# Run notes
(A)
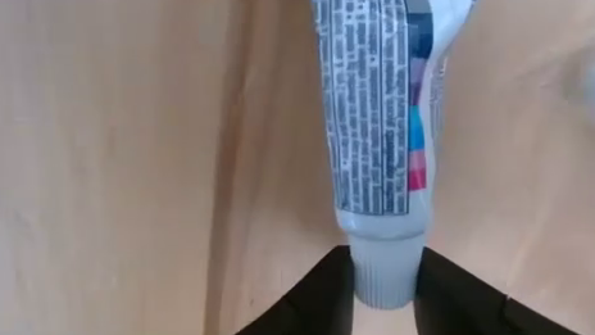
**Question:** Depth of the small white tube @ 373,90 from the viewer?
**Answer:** Somewhere near 7.6 centimetres.

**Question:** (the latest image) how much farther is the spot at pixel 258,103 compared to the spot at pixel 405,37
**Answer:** 2.9 centimetres.

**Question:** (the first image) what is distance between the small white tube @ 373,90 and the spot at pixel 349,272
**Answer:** About 4.0 centimetres apart.

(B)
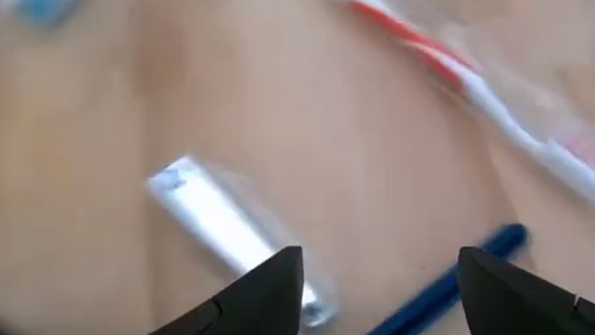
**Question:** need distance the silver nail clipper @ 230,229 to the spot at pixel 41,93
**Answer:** 11.1 centimetres

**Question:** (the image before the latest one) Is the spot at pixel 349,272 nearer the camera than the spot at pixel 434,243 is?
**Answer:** yes

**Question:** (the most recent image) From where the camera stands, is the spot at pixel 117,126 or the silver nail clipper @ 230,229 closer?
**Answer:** The silver nail clipper @ 230,229 is nearer.

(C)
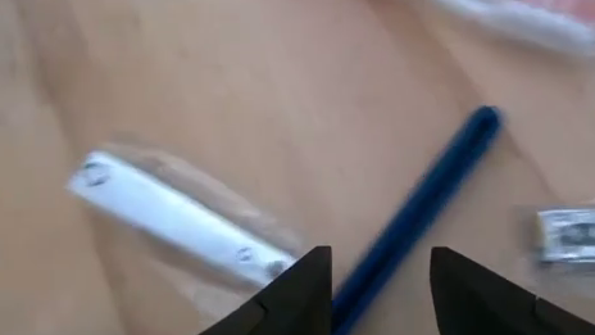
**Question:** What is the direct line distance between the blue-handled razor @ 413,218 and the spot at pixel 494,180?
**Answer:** Looks like 3.0 centimetres.

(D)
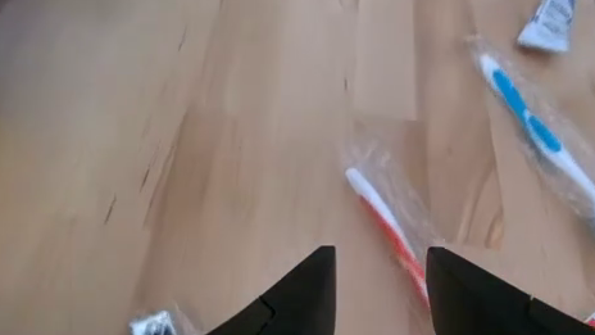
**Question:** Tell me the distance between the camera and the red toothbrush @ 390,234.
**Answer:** About 20.4 centimetres.

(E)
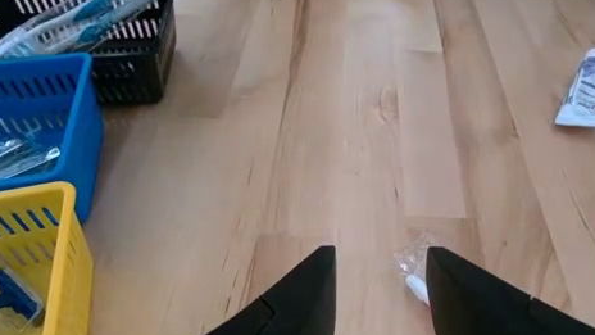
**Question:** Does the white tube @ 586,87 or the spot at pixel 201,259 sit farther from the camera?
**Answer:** Farther: the white tube @ 586,87

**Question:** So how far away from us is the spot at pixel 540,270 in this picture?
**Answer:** Close to 23.0 centimetres.

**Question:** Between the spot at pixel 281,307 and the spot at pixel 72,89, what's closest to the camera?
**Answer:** The spot at pixel 281,307 is closer.

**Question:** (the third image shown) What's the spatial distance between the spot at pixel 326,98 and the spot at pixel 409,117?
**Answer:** I get 3.0 centimetres.

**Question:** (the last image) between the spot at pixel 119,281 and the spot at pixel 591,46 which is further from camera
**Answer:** The spot at pixel 591,46 is the farther one.

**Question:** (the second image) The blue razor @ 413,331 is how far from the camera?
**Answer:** Estimated at 13.2 centimetres.

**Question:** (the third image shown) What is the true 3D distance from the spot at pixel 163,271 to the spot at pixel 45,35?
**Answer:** Best guess: 12.0 centimetres.

